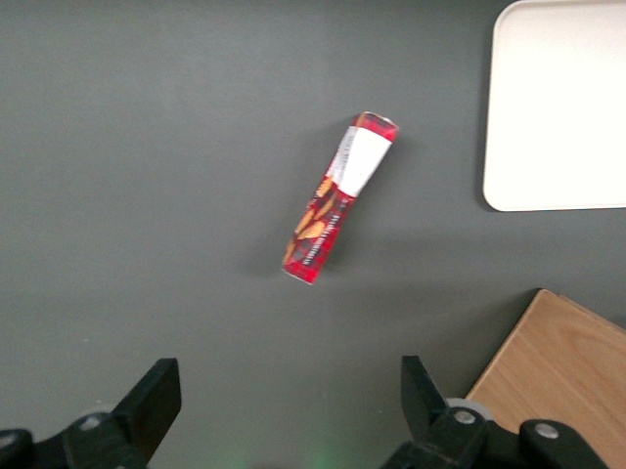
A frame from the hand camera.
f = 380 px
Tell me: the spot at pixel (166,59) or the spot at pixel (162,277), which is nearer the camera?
The spot at pixel (166,59) is in front.
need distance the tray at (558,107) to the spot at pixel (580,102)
Somewhere around 3.0 centimetres.
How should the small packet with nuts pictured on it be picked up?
Grip gently across its narrow width.
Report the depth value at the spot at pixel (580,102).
Roughly 50.0 centimetres from the viewpoint.
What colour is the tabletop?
The tabletop is grey.
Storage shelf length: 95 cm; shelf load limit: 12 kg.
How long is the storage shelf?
The storage shelf is 95 cm long.
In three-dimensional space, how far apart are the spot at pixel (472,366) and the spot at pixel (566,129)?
Around 37.6 centimetres.
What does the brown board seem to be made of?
Wood, or a wood-look laminate.
